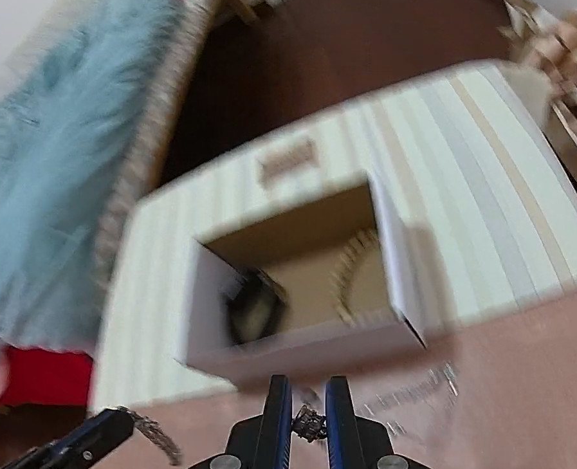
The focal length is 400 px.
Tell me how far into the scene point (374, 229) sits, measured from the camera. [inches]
Roughly 13.7 inches.

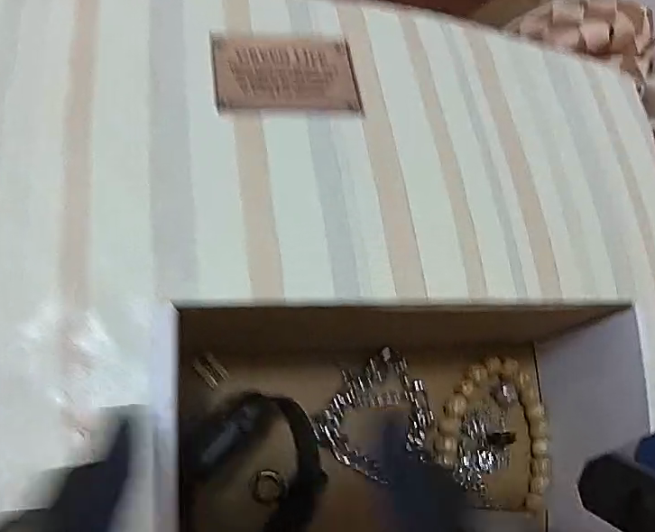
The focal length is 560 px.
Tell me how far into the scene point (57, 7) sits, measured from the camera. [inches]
Roughly 9.7 inches.

